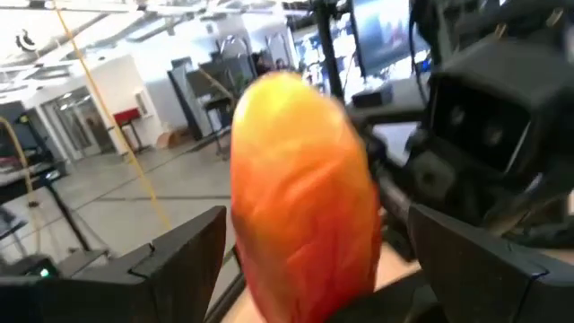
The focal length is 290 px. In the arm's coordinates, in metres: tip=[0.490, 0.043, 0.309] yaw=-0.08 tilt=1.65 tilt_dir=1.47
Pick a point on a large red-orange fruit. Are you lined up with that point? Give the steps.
Large red-orange fruit: pixel (306, 202)
Going straight down, the gripper lands at: (316, 214)
Offset right in the image: about -0.001 m
Offset up in the image: about -0.021 m, after correcting for the viewing angle (in raw pixels, the point is above the landing spot)
Image right, in the arm's axes = (cos(yaw), sin(yaw)) = (cos(-0.08), sin(-0.08)) = (0.997, -0.080)
Image up, in the arm's axes = (-sin(yaw), cos(yaw)) = (0.080, 0.997)
Move = offset right * image right + offset up * image up = -0.001 * (0.997, -0.080) + (-0.021) * (0.080, 0.997) = (-0.003, -0.021) m
New position = tip + move = (0.490, 0.043) + (-0.003, -0.021) = (0.487, 0.022) m
Length of the move = sqrt((-0.003)^2 + (-0.021)^2) = 0.021 m
Lined up (within 0.02 m)? 0.021 >= 0.02, so no
